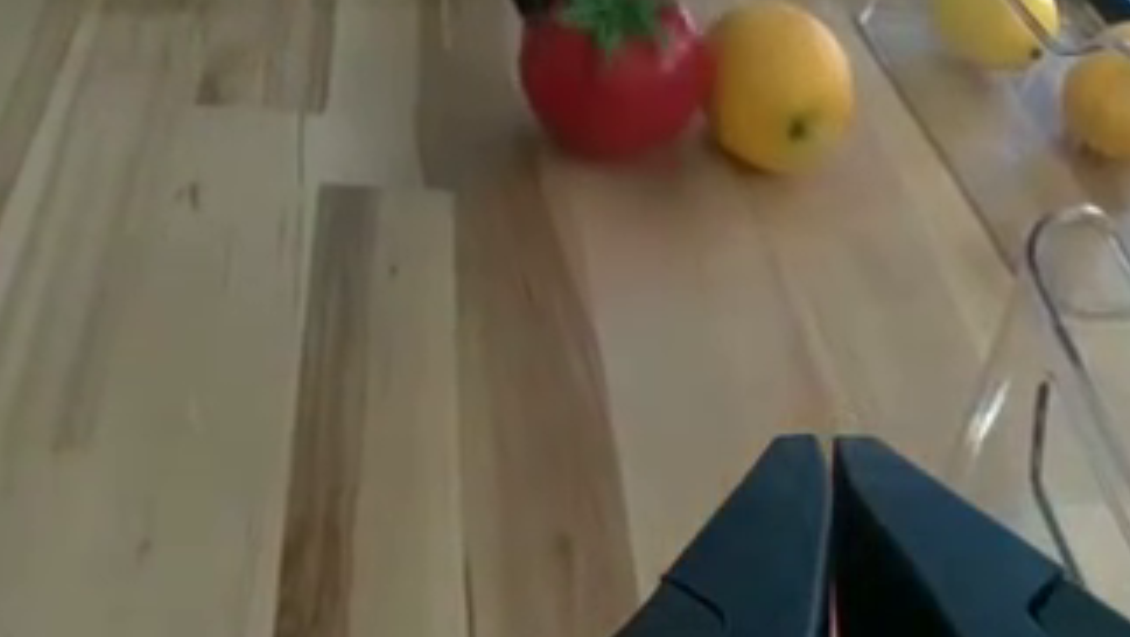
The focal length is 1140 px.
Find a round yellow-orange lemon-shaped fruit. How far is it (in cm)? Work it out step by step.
Location: (781, 96)
Edge pixels: (780, 1), (780, 173)
Size in the image = 173 - 1 = 172 px
Physical size: about 6.4 cm
Distance from the camera = focal length * physical size / size in the image = 1140 * 6.4 / 172 = 42.4 cm
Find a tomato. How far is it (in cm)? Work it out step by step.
Location: (613, 61)
Edge pixels: (545, 129), (674, 0)
Size in the image = sqrt((674 - 545)^2 + (129 - 0)^2) = 182 px
Physical size: about 6.2 cm
Distance from the camera = focal length * physical size / size in the image = 1140 * 6.2 / 182 = 38.8 cm
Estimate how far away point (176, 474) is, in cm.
28.8
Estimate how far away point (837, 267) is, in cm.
41.7
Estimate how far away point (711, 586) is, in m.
0.07
